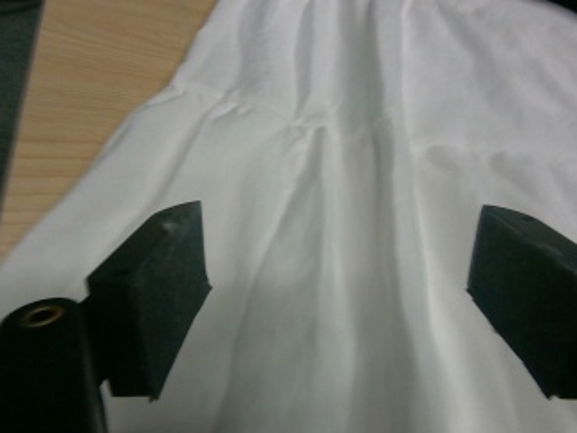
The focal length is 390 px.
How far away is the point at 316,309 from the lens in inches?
6.63

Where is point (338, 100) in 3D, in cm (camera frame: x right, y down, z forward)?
(3.4, -7.9, 26.6)

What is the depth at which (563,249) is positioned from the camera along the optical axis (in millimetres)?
75

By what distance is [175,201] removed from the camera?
0.19 meters

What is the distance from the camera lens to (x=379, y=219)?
20.8 centimetres

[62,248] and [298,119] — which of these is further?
[298,119]

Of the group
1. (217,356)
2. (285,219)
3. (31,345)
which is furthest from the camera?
(285,219)

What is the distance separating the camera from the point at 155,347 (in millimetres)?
76

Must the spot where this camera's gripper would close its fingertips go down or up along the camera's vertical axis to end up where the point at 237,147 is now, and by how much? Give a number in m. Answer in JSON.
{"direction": "up", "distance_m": 0.045}

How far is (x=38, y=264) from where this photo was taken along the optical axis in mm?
151

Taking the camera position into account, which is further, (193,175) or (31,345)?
(193,175)

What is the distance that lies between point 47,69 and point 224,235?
0.449 feet

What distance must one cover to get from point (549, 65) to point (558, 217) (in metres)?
0.25

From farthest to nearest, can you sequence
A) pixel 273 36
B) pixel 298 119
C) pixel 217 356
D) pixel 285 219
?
1. pixel 273 36
2. pixel 298 119
3. pixel 285 219
4. pixel 217 356

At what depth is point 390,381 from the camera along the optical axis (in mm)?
159

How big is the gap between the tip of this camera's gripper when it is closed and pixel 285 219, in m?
0.08

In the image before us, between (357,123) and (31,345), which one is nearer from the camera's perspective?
(31,345)

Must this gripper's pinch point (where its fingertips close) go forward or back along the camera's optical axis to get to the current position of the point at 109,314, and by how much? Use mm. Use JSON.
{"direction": "back", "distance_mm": 44}

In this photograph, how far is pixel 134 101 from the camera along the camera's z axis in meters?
0.22

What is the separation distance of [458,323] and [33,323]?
0.17m

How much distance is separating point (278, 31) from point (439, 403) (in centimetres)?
27.3

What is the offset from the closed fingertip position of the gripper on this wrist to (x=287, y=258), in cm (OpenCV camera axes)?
(-1.4, 1.2, 6.9)

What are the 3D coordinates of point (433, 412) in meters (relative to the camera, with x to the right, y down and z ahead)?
(0.059, 0.080, 0.157)

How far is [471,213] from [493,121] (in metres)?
0.12

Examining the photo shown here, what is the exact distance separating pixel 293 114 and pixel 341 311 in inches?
5.10

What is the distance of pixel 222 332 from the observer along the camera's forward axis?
16.0 centimetres

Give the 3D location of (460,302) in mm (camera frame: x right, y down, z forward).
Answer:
(84, 42, 188)
